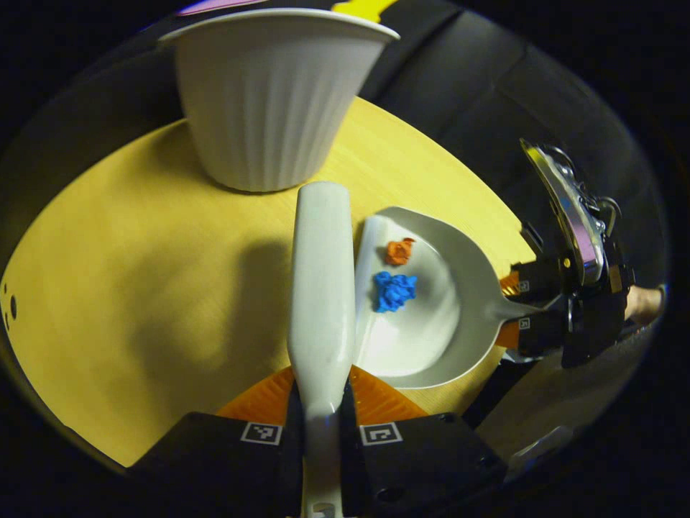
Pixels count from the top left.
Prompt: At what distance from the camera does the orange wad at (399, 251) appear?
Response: The orange wad at (399, 251) sits about 272 mm away.

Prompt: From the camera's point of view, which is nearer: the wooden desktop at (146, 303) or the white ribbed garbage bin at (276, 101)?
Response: The closer one is the white ribbed garbage bin.

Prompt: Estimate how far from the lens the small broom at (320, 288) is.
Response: 110 mm.

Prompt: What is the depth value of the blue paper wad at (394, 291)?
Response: Roughly 241 mm.

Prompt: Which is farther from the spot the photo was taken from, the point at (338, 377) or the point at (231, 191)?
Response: The point at (231, 191) is the more distant one.

